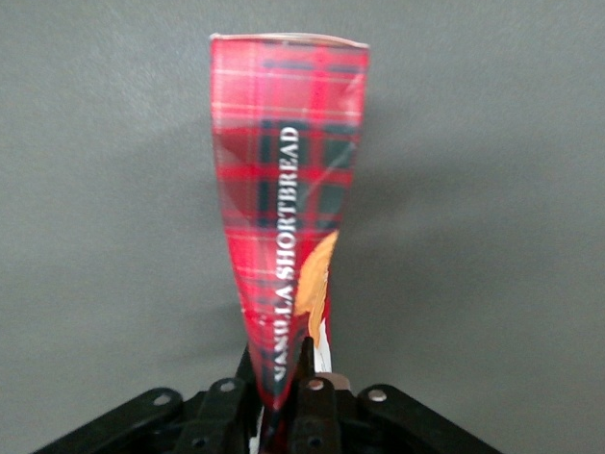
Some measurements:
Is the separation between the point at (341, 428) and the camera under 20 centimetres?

yes

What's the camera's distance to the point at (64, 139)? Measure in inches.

Its depth is about 7.3 inches.

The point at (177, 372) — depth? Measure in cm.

Roughly 22.0 centimetres.

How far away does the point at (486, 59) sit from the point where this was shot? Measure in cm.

18.8 centimetres, roughly.

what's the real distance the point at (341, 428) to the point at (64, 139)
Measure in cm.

Around 18.3 centimetres, point to point.

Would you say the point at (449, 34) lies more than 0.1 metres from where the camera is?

yes

